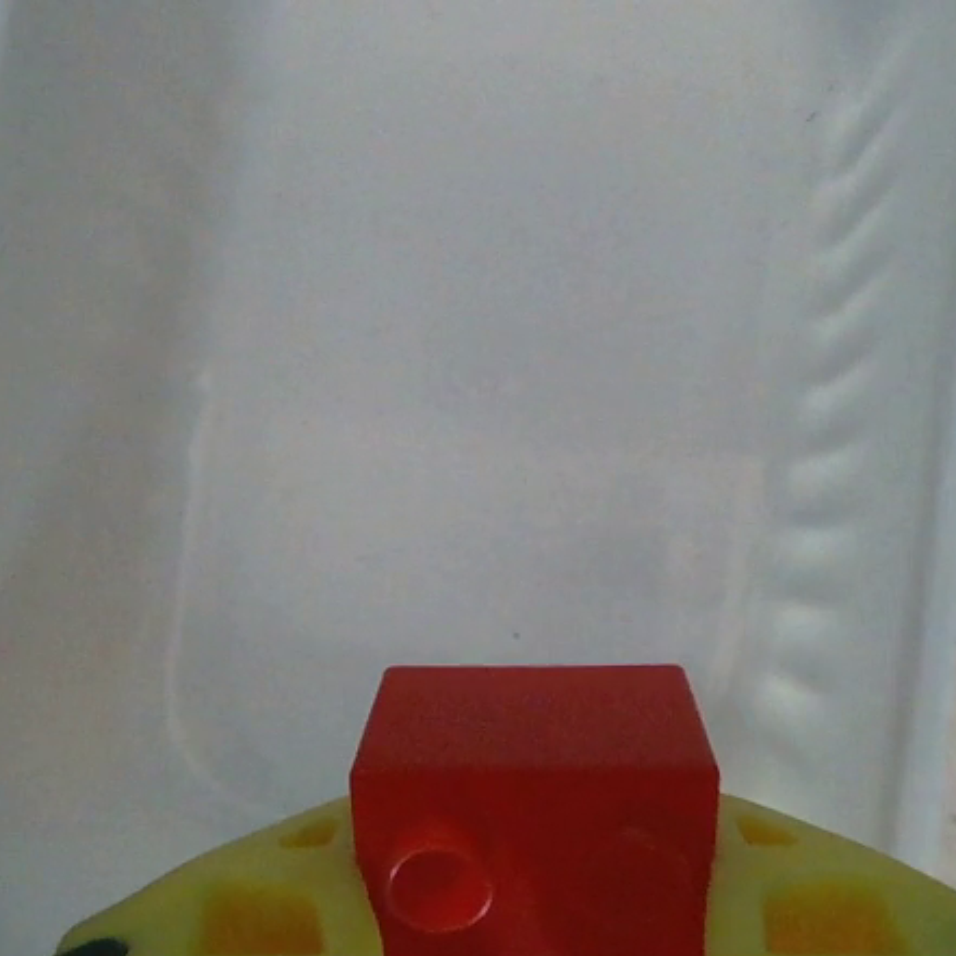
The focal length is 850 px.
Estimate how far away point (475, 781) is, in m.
0.068
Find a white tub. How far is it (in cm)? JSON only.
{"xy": [363, 337], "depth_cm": 19.5}
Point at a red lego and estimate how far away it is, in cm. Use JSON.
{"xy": [536, 803], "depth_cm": 6.8}
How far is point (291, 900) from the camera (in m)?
0.068
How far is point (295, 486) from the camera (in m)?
0.196
